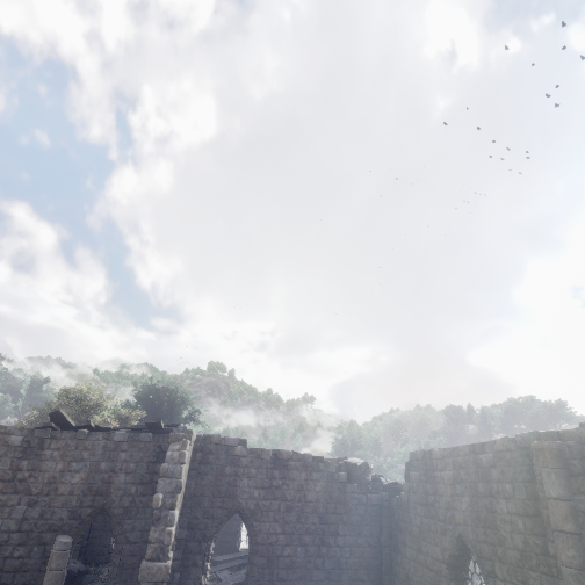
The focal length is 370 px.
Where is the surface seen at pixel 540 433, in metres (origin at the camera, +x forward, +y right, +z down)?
(9.32, 6.44, 3.74)

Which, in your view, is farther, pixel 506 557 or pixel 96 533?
pixel 96 533

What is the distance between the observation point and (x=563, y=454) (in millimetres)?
8313

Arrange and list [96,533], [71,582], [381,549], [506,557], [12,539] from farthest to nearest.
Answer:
1. [96,533]
2. [71,582]
3. [381,549]
4. [12,539]
5. [506,557]

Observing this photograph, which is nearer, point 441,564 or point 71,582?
point 441,564

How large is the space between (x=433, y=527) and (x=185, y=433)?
9678 mm

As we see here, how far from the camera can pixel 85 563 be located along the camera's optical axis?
19913mm

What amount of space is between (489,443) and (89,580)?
66.0 feet

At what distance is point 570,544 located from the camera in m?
7.59

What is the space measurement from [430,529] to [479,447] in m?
4.21

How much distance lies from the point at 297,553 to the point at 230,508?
339 centimetres

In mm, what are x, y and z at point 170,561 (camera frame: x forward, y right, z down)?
(9670, -3402, 7532)

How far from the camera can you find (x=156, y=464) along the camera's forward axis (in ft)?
49.1

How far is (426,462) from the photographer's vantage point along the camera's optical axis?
45.3ft

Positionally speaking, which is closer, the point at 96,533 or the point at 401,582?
the point at 401,582

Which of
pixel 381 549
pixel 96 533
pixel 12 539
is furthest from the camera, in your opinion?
pixel 96 533

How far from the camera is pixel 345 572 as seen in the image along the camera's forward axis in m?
14.7

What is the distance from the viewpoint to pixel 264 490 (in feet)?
50.5

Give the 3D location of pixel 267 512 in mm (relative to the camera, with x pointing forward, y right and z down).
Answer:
(15040, -1065, 9501)

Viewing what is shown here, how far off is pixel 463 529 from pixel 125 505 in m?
12.5

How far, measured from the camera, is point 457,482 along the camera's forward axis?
11.9 metres

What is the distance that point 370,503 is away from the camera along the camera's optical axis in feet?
52.6

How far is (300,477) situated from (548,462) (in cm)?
1047
